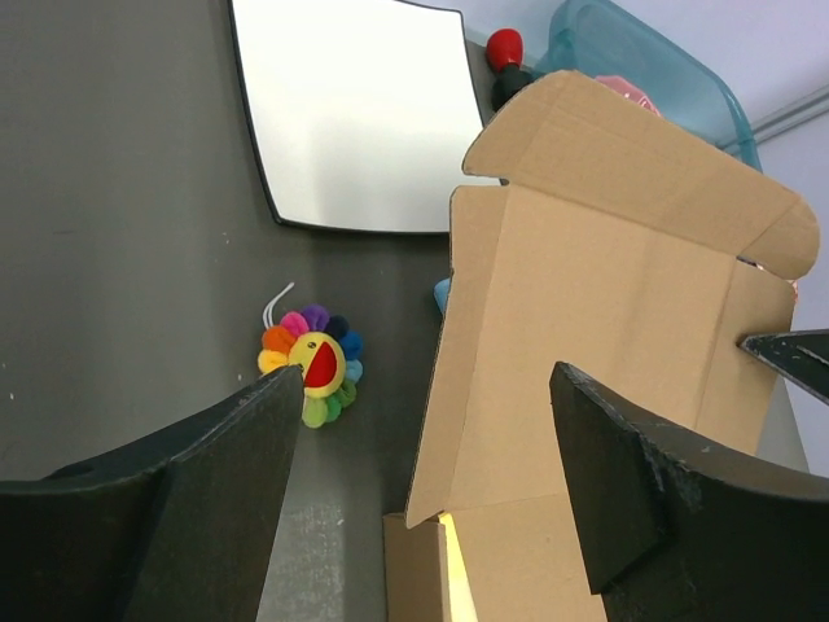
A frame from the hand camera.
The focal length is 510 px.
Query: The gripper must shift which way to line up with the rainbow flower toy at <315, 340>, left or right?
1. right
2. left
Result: 2.
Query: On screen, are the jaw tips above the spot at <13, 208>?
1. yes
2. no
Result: 2.
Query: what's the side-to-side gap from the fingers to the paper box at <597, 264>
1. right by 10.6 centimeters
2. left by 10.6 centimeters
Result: 1.
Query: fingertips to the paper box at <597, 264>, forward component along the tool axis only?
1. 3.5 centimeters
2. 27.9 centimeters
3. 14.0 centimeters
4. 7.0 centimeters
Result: 3.
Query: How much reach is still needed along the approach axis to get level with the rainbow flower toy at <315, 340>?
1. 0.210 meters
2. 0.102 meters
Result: 2.
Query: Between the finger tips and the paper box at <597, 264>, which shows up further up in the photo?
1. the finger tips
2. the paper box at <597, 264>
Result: 2.
